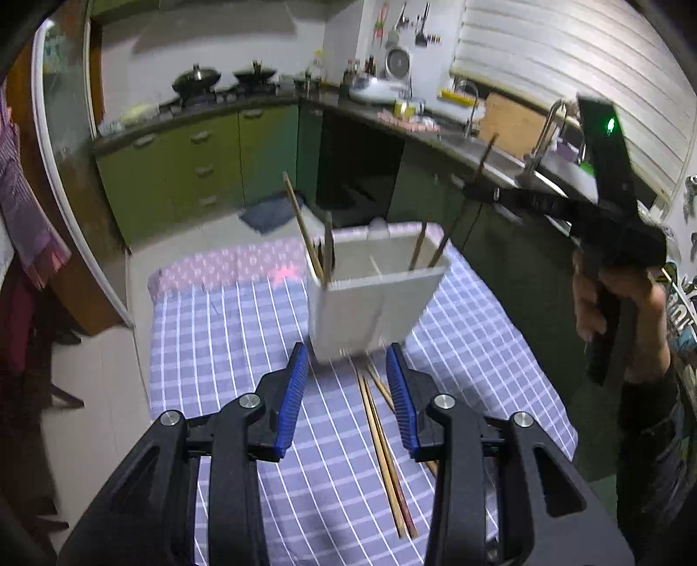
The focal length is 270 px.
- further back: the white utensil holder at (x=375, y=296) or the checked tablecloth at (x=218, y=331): checked tablecloth
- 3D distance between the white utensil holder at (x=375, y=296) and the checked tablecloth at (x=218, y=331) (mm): 241
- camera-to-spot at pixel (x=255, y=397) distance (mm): 81
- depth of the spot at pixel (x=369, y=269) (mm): 308
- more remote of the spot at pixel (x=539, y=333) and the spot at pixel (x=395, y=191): spot at pixel (x=395, y=191)
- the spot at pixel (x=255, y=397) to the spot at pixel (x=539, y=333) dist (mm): 993
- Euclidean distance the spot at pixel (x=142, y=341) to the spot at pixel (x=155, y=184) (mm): 880
